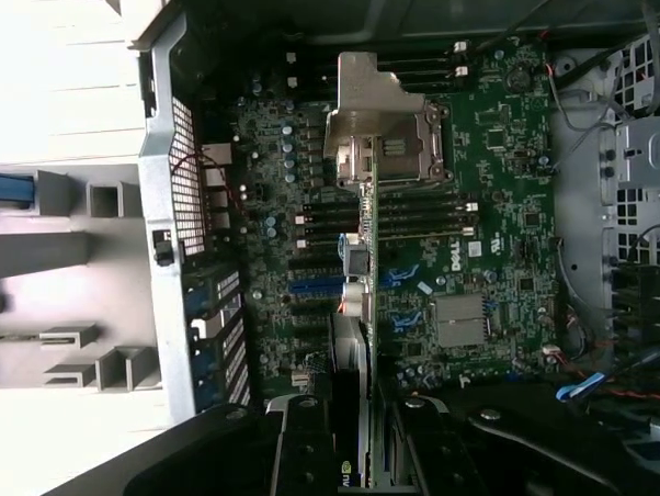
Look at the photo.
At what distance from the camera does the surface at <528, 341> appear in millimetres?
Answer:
Approx. 394 millimeters.
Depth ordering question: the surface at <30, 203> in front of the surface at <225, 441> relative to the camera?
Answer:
No.
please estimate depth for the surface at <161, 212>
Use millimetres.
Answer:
Approx. 231 millimeters.
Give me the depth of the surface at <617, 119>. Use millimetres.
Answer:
Approx. 388 millimeters.
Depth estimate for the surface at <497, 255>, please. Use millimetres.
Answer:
Approx. 388 millimeters.
